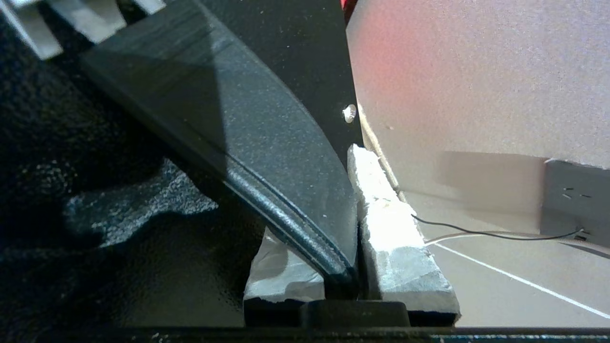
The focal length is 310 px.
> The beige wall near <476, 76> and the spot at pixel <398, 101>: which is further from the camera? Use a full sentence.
For the beige wall near <476, 76> versus the spot at pixel <398, 101>, the deeper object is the spot at pixel <398, 101>.
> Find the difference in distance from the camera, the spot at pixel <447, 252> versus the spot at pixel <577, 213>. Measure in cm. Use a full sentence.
The front-to-back separation from the spot at pixel <577, 213> back to the spot at pixel <447, 252> is 33.9 centimetres.
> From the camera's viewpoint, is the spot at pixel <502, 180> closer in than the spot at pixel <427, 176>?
yes
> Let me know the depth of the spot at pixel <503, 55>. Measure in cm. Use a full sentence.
The image puts the spot at pixel <503, 55> at a depth of 26.8 centimetres.
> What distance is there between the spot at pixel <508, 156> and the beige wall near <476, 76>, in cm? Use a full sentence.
The Euclidean distance from the spot at pixel <508, 156> to the beige wall near <476, 76> measures 11.8 centimetres.
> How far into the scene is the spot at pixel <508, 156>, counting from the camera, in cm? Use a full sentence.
From where the picture was taken, the spot at pixel <508, 156> is about 35.8 centimetres away.
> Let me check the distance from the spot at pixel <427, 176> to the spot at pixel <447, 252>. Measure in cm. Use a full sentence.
The spot at pixel <447, 252> lies at a distance from the spot at pixel <427, 176> of about 29.5 centimetres.
